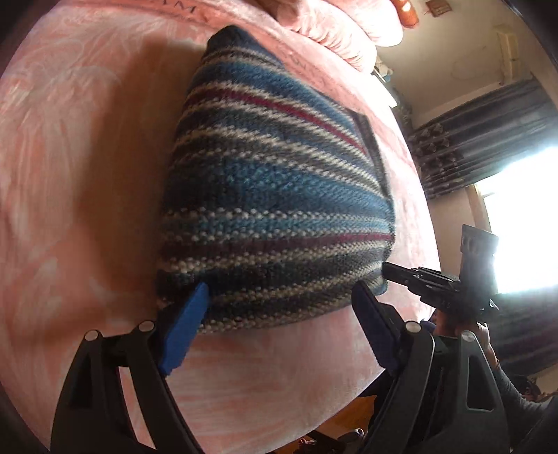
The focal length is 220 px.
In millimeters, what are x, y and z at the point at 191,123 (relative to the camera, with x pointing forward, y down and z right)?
(97, -56, -47)

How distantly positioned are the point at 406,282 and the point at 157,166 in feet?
0.880

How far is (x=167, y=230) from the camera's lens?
0.303 feet

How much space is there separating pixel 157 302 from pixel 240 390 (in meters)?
0.075

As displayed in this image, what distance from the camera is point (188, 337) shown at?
76 millimetres

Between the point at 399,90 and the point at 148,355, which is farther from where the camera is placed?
the point at 399,90

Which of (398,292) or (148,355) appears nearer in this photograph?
(148,355)

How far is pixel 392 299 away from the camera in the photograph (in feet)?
0.904

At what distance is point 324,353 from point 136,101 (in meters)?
0.249

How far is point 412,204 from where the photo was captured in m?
0.478

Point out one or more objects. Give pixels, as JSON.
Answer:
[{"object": "bright window", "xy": [522, 217]}]

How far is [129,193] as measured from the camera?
0.322 ft

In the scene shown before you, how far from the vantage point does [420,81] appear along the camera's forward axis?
1644 millimetres

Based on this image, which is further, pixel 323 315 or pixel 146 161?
pixel 323 315

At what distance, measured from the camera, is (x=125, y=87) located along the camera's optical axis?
0.101 meters

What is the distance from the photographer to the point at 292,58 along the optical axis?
0.278 meters

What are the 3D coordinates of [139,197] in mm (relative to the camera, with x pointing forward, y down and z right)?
(102, -18, -80)

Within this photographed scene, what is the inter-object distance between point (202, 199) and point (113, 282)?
2.52 inches
